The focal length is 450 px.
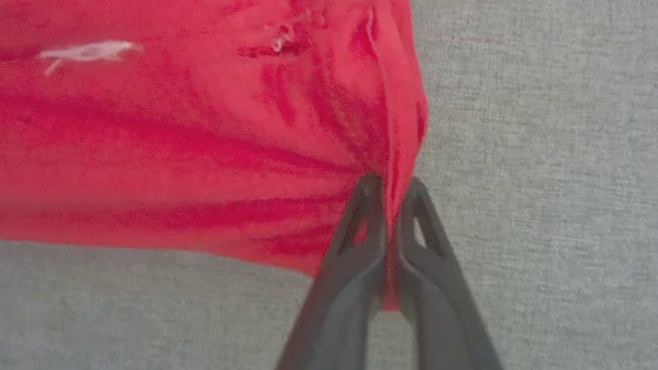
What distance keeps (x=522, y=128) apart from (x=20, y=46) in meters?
0.168

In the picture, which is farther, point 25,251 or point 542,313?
point 25,251

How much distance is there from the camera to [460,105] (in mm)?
146

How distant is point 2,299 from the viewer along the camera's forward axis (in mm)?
169

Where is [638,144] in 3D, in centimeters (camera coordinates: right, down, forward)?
(10.3, -1.3, 14.0)

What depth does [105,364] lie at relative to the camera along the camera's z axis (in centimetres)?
16.6

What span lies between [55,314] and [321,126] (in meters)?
0.116

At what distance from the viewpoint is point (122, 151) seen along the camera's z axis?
0.149m

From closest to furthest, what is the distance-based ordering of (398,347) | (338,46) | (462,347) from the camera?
(462,347) → (338,46) → (398,347)

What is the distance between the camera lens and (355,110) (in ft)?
0.413

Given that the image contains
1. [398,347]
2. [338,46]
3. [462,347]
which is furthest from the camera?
[398,347]

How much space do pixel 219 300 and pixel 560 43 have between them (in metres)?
0.144

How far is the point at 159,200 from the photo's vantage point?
14.8 cm

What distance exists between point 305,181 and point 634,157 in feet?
0.356

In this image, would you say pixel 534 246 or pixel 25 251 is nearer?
pixel 534 246

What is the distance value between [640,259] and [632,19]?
3.20 inches

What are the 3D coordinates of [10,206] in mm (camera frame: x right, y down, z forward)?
(-104, 7, 157)

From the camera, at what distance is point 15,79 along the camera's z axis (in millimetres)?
152

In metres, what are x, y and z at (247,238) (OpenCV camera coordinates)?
(-0.025, 0.017, 0.148)

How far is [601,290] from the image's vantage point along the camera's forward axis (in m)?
0.143

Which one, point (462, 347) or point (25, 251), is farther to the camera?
point (25, 251)

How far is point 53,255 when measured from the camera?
0.165 m

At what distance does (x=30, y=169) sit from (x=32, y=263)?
3.6cm
